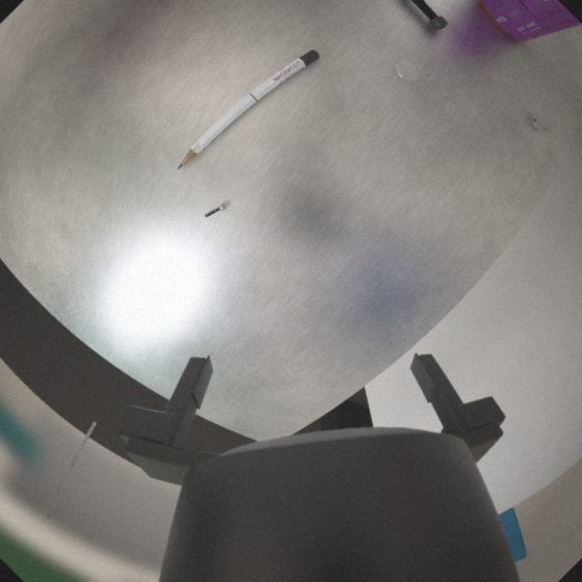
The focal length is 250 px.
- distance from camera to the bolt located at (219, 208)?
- 17.9 centimetres
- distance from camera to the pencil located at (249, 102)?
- 13.8 centimetres
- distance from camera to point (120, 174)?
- 16.8 centimetres
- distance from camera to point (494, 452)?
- 26.7 centimetres
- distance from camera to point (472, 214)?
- 17.3 centimetres
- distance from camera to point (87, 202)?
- 17.8 centimetres
